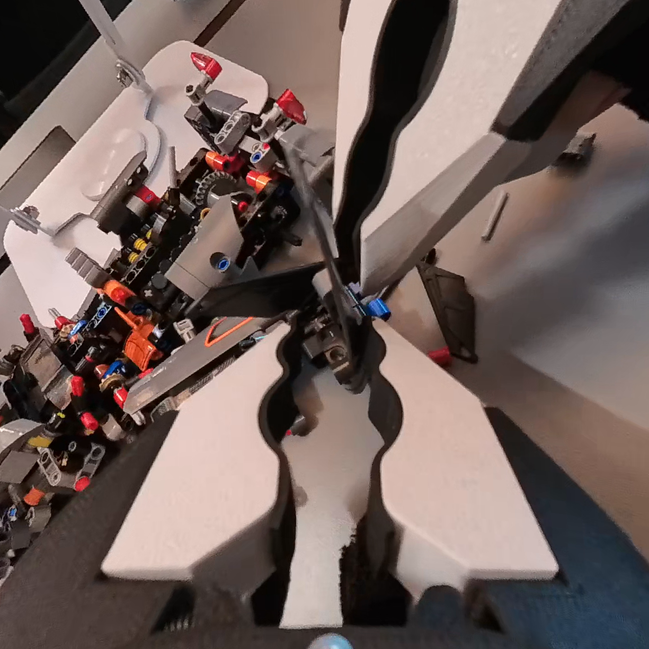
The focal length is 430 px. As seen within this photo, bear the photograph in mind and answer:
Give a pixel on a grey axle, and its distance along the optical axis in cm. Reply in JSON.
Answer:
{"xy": [496, 216], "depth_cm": 18.7}

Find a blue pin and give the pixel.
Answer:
[375,307]

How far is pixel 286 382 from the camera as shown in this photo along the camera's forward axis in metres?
0.103

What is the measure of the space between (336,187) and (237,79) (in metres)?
0.236

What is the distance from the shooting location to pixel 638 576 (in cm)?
5.7

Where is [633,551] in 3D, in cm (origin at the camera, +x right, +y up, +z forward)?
(4.7, -3.5, 6.1)

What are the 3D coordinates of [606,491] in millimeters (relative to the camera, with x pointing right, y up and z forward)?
(91, -55, 130)

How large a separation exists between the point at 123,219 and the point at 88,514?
0.210 m

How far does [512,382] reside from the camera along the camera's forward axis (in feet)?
0.517

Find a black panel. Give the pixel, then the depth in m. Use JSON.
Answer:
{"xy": [449, 310], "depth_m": 0.178}

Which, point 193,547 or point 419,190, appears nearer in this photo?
point 193,547

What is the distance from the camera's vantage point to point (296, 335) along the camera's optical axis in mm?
123

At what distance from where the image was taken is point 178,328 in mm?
203

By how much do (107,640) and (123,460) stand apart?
3.3 cm

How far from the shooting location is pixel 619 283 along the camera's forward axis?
15.7 cm

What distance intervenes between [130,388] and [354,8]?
166mm

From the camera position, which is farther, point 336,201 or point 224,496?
point 336,201

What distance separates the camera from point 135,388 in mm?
191

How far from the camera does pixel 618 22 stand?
0.237ft
